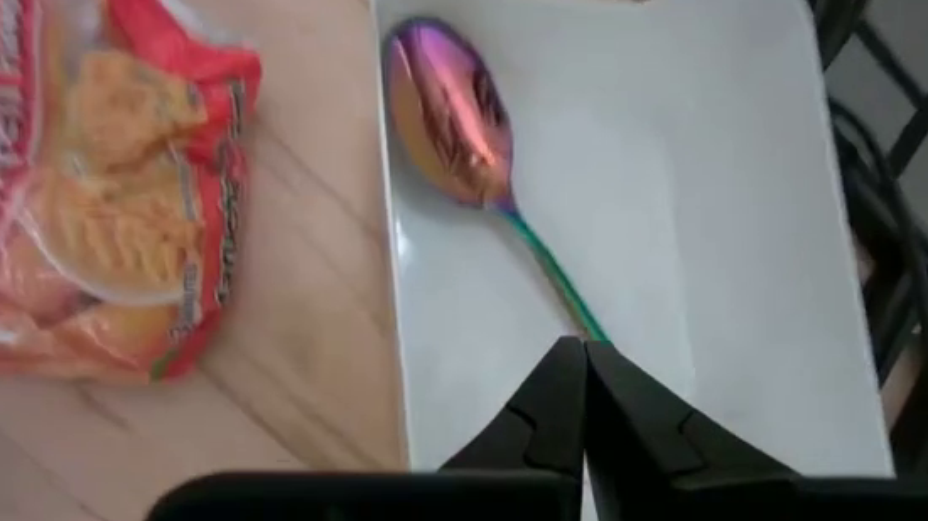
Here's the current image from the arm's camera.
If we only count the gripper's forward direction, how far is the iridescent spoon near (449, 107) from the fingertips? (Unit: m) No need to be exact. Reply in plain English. Counting only the direction the gripper points, the iridescent spoon near (449, 107) is ahead of the jaw tips by 0.09 m.
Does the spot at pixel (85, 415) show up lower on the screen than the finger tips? Yes.
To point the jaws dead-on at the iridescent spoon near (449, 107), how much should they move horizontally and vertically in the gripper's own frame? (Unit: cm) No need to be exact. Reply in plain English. The sideways and vertical offset from the gripper's axis to the iridescent spoon near (449, 107) is 4 cm left and 4 cm up.
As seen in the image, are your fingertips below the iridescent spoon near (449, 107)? Yes.
